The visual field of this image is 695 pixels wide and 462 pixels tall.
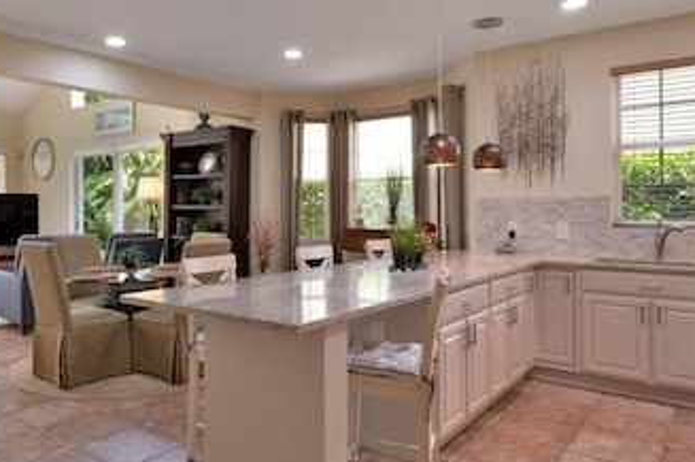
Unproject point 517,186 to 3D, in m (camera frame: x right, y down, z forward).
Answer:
(1.40, -0.39, 5.00)

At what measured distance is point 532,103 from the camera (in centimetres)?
492

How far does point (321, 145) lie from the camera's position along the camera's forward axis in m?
6.77

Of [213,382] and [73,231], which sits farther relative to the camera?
[73,231]

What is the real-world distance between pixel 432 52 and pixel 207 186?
331cm

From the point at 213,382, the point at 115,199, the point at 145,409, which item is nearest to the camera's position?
the point at 213,382

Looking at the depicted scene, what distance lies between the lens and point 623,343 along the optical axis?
4070mm

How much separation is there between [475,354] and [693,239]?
2099 millimetres

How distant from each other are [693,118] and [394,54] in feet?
7.70

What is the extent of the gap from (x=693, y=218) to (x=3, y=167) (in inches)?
419

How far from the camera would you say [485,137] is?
514cm

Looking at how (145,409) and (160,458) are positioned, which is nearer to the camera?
(160,458)

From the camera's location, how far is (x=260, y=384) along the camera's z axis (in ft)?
7.19

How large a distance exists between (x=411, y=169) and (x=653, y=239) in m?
2.44

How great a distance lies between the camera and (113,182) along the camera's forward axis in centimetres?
869

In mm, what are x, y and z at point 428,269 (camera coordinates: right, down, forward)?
(470, 231, 3579)

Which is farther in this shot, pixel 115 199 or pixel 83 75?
pixel 115 199

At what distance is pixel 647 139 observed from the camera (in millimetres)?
4571

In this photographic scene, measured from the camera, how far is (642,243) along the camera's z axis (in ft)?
14.9

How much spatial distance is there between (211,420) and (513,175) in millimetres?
3559

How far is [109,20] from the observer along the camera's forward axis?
4.02 metres

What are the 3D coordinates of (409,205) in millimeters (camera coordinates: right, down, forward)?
(617, -284, 6196)

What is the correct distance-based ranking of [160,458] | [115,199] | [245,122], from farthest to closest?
[115,199]
[245,122]
[160,458]
